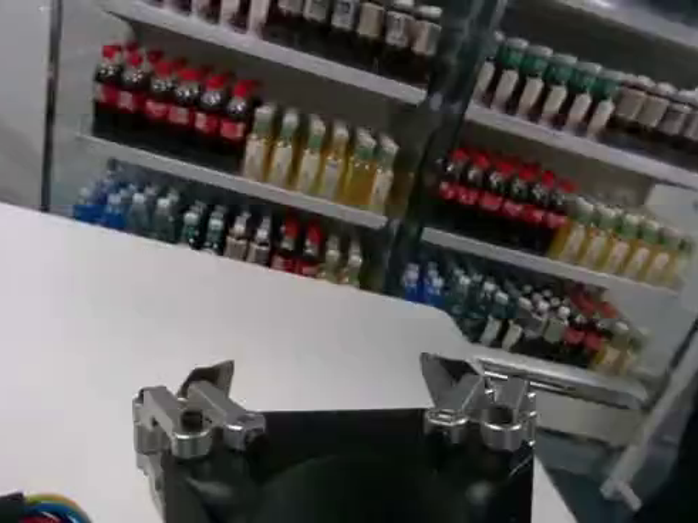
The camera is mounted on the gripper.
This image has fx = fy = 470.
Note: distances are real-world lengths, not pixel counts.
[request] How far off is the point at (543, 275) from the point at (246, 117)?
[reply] I get 1.16 m.
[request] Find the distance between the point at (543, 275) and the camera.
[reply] It's about 1.72 m away.
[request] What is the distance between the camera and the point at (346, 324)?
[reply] The depth is 0.57 m.
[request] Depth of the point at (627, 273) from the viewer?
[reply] About 1.53 m from the camera.
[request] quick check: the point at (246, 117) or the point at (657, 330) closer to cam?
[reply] The point at (246, 117), it seems.
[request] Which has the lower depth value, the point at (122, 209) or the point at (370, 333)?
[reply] The point at (370, 333), I think.
